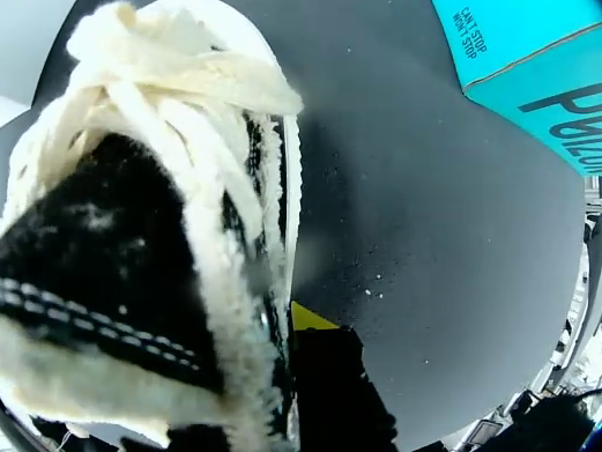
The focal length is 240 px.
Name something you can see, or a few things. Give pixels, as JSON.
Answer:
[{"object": "shoe", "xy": [145, 234]}]

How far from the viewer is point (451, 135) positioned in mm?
136

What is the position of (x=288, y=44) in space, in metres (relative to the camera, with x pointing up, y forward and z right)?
(0.110, 0.117, -0.006)

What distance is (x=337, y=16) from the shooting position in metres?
0.119

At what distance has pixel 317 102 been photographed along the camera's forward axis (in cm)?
12.3

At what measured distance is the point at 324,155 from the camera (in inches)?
4.94

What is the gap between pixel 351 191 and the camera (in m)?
0.129

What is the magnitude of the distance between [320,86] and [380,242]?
95 mm

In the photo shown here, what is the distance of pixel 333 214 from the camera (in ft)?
0.420

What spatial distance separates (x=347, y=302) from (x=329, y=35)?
0.166m

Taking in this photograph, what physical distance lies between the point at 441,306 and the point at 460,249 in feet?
0.138

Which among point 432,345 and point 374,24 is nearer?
point 374,24

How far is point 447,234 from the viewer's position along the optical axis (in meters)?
0.140

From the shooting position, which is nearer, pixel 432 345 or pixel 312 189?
pixel 312 189

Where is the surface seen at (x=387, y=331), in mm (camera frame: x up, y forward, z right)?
(-67, 139, 56)

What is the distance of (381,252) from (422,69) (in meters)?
0.130

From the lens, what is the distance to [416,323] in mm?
142
